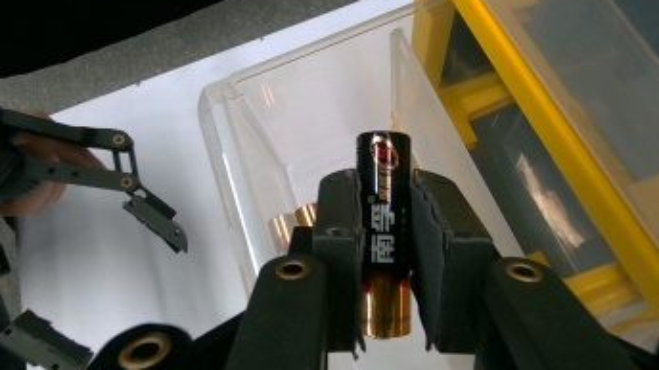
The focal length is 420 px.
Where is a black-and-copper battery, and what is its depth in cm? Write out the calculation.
Position in the image: (384, 146)
Edge pixels: (384, 131), (384, 338)
Size in pixels = 338 - 131 = 207 px
Actual size: about 4.9 cm
Depth = focal length * actual size / size in pixels = 420 * 4.9 / 207 = 9.9 cm
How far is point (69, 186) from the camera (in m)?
0.36
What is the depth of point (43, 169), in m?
0.20
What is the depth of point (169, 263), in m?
0.33
